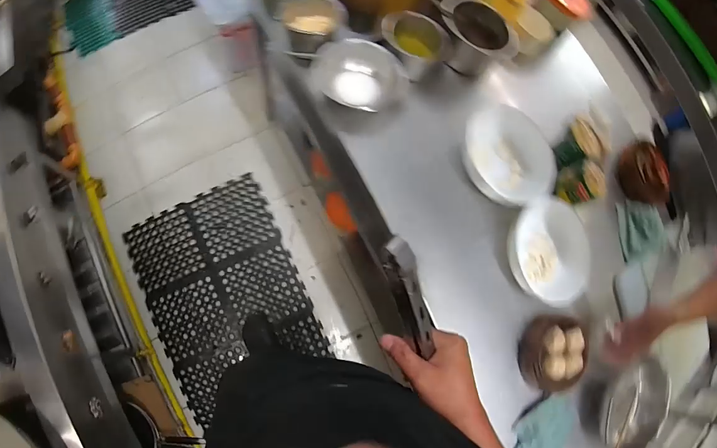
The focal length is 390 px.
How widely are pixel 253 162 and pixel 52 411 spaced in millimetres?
1177

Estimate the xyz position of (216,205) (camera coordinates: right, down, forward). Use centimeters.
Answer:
(-54.4, -7.6, 142.6)

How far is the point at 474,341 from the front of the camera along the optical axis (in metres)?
0.69

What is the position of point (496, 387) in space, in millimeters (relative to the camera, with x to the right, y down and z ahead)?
(278, 295, 655)

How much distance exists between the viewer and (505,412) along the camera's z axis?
636mm

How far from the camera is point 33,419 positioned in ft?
1.59

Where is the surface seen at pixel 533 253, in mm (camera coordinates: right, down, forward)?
(343, 49, 694)

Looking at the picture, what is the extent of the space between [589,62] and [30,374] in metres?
1.54

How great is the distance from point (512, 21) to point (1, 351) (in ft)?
4.10

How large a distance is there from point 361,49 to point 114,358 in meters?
1.43

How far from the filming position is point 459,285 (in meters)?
0.70

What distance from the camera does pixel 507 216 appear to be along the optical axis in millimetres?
696

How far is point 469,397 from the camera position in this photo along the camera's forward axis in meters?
0.40

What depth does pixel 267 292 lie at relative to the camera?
1386 mm

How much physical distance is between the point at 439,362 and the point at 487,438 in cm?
10.9

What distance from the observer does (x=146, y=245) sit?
1.33m

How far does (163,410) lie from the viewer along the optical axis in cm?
105.8
